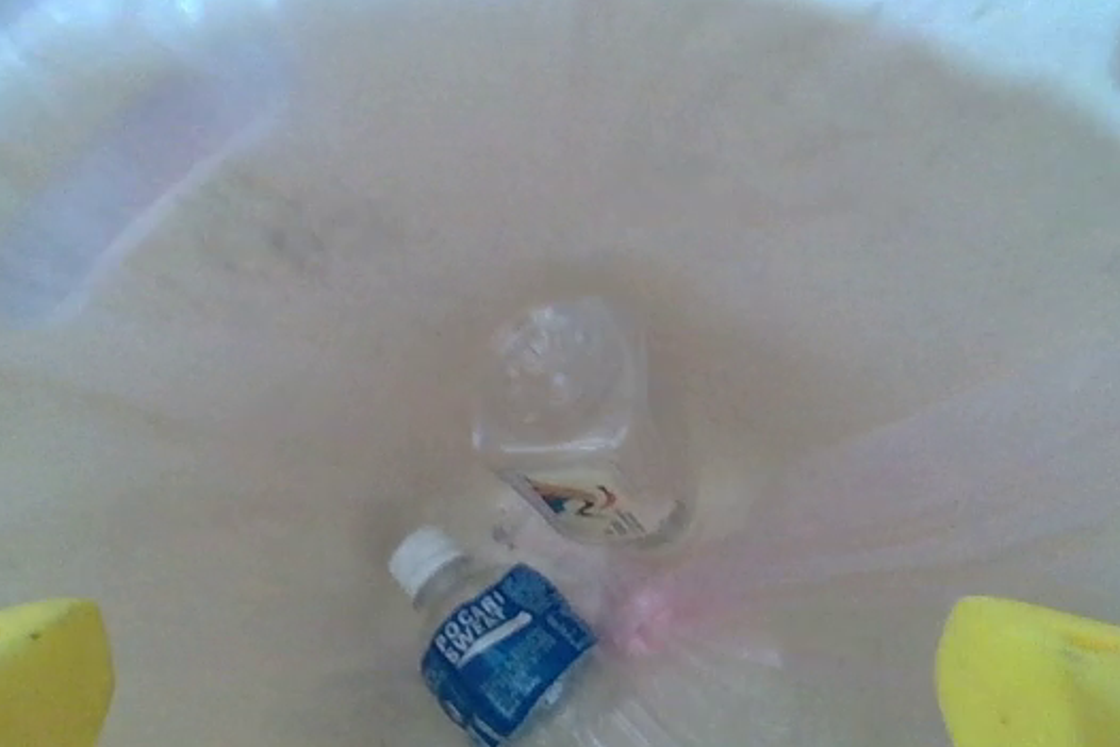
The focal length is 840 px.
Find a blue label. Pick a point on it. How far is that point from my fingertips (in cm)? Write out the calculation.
Where the fingertips would meet: at (523, 635), depth ≈ 9.3 cm
Blue label: at (501, 650), depth ≈ 32.8 cm
Ahead = object depth - fingertip depth = 32.8 - 9.3 = 23.5 cm
Right of the fingertips ≈ -0.8 cm
Down from the fingertips ≈ 9.4 cm
Distance = √(ahead² + right² + down²) = √(23.5² + (-0.8)² + 9.4²) = 25.3 cm
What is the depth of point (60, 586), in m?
0.193
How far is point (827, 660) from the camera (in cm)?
31.0
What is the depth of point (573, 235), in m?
0.254
